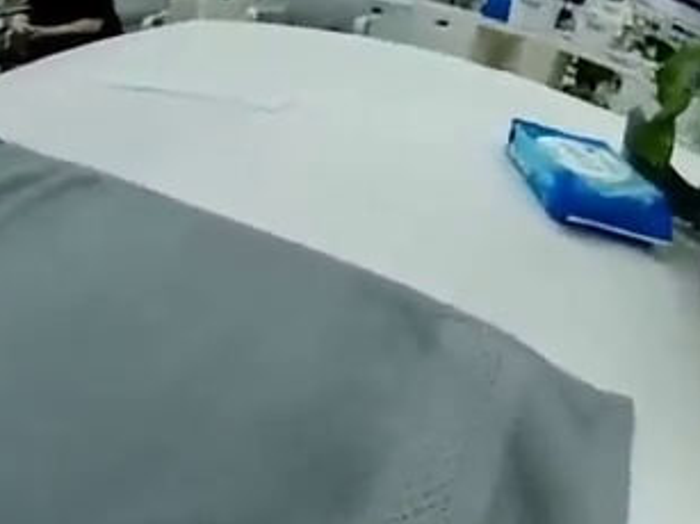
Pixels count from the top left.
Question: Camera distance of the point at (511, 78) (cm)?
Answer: 84.8 centimeters

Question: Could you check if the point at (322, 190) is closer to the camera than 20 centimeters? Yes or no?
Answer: No

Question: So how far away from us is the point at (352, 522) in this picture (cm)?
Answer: 13.5 centimeters

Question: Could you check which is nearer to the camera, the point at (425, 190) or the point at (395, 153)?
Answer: The point at (425, 190)

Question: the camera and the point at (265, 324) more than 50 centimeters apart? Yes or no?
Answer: No

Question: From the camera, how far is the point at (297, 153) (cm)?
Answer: 37.7 centimeters

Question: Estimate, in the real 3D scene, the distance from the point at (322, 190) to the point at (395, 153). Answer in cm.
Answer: 10.2 centimeters

